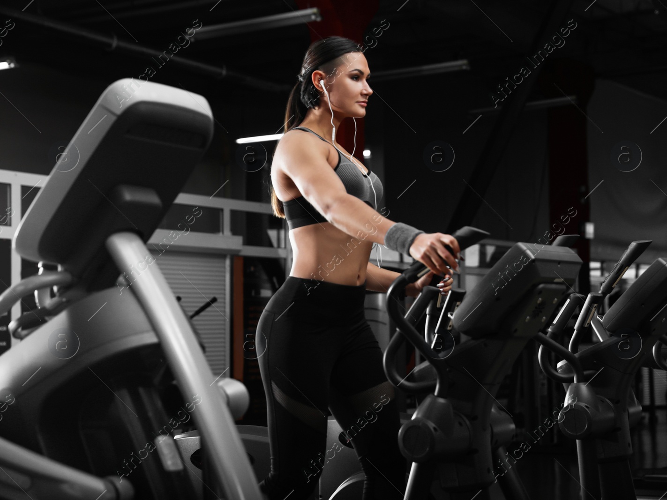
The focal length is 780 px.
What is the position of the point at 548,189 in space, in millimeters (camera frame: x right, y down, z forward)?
(2970, -835, 10754)

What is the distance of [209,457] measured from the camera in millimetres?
979

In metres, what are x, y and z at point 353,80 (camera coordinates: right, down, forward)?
(0.05, -0.41, 1.88)

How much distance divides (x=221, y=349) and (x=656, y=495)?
509cm

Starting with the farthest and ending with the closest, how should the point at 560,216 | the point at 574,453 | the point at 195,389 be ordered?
the point at 560,216 → the point at 574,453 → the point at 195,389

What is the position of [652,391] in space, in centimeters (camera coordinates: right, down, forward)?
(368, 163, 896)

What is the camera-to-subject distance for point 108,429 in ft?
3.79

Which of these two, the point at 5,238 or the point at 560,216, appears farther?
the point at 560,216

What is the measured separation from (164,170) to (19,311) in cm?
502

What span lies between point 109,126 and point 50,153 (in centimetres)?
812

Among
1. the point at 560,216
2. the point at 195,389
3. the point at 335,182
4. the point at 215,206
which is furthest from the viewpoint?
the point at 560,216

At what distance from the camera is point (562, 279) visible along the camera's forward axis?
67.9 inches

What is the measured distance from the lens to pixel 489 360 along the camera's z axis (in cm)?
171

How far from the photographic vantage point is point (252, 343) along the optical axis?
304 inches

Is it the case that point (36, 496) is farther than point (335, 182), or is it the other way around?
point (335, 182)

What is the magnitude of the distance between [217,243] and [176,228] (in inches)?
74.1

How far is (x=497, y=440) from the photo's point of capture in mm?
1824

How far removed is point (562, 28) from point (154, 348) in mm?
9129

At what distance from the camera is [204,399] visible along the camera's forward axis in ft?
3.22

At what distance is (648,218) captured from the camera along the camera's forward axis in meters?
11.1

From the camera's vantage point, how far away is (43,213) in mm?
1175

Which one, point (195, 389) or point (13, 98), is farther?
point (13, 98)

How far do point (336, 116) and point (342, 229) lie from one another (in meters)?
0.45
